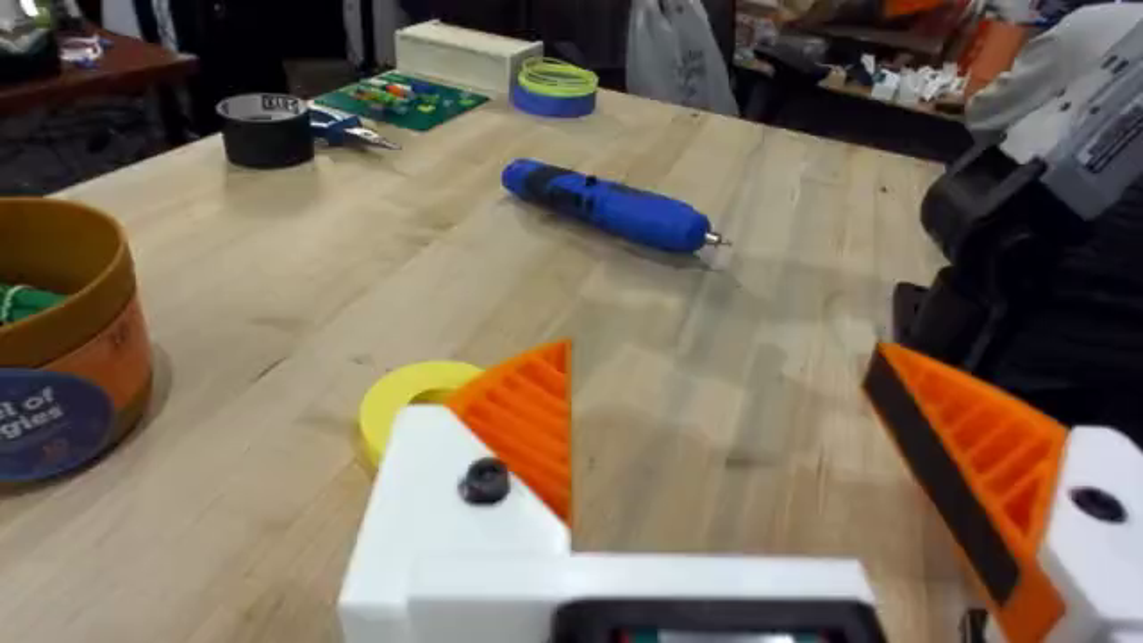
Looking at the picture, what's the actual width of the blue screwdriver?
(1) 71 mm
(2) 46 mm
2
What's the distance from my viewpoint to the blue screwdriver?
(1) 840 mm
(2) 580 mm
2
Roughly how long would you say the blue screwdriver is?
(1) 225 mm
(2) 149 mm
1
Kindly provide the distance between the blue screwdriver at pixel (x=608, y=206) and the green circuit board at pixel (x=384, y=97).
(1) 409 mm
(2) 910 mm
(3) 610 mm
1
